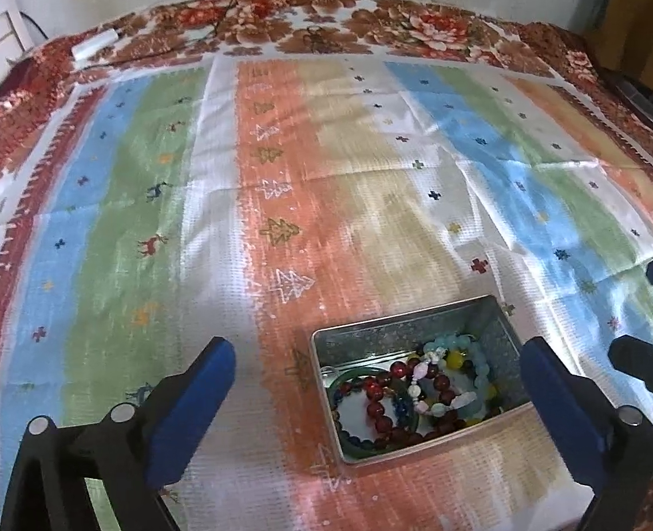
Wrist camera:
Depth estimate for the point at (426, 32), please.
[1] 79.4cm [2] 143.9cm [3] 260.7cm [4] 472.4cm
1
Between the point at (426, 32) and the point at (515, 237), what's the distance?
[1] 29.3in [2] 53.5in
1
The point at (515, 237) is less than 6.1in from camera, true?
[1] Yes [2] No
2
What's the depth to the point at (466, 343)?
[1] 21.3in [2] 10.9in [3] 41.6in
2
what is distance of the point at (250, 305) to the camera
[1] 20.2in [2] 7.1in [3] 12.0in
3
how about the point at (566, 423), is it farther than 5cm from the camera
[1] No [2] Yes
2
